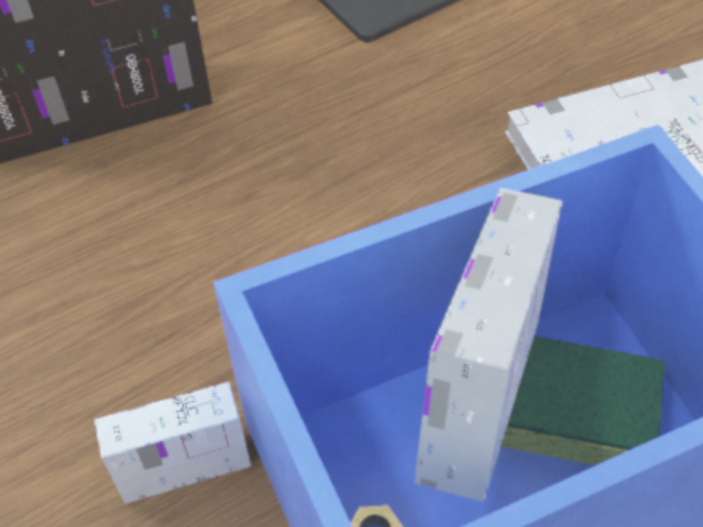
**Question:** Please tell me the depth of the nut at (385, 521) as seen from the camera. Report lengths in inches. A rough figure will do.
**Answer:** Approx. 25 inches

**Question:** How far off is the nut at (385, 521) from pixel (427, 285) (inches)? A rough figure will do.
**Answer:** Approx. 6 inches

**Question:** Let me know the depth of pixel (224, 110). Report lengths in inches. A rough figure will do.
**Answer:** Approx. 35 inches

**Question:** Say which is more distant from the camera: pixel (152, 232) or pixel (651, 519).
**Answer:** Pixel (152, 232)

**Question:** Depth reading at the box at (173, 443) (inches)? A rough figure will do.
**Answer:** Approx. 25 inches

**Question:** Tell me the distance from the viewpoint to pixel (385, 318). Report lengths in inches. A rough figure will do.
**Answer:** Approx. 26 inches

